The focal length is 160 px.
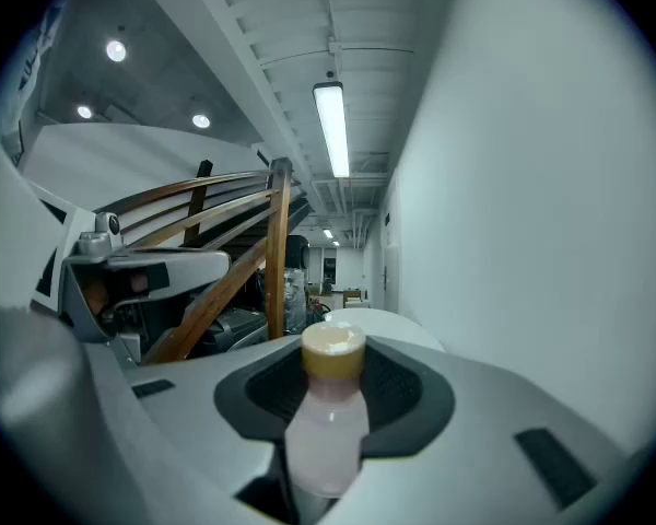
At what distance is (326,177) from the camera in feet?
6.518

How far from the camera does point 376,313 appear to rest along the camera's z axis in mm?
1130

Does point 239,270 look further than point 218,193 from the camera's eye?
No

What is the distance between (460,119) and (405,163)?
2.503 ft

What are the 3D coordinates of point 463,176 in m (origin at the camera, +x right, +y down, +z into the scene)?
(0.487, -0.306, 0.444)

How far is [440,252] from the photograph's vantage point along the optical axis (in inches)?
26.05

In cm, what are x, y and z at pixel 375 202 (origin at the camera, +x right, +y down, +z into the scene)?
(80.5, -101.2, 262.4)

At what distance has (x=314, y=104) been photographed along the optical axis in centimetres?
102.1

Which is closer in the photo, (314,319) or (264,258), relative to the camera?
(264,258)

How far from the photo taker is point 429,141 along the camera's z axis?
650 mm

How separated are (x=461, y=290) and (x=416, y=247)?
0.525 m

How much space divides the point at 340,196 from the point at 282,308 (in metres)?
1.815

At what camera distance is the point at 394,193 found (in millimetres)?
1471

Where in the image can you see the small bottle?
(326, 427)

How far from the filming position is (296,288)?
195.6 cm

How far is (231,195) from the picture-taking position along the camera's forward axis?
234.0cm

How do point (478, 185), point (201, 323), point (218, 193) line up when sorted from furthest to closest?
point (218, 193) > point (201, 323) > point (478, 185)

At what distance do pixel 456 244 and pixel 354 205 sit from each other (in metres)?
2.407
